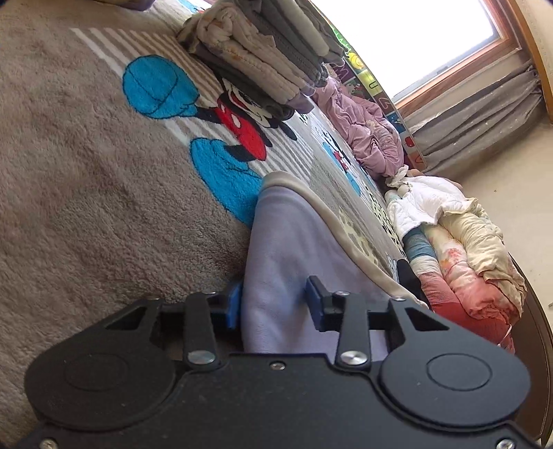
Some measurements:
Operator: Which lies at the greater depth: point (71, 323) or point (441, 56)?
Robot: point (441, 56)
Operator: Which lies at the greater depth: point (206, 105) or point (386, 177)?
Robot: point (386, 177)
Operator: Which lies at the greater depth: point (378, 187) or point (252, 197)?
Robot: point (378, 187)
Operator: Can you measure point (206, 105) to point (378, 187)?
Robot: 1.34 metres
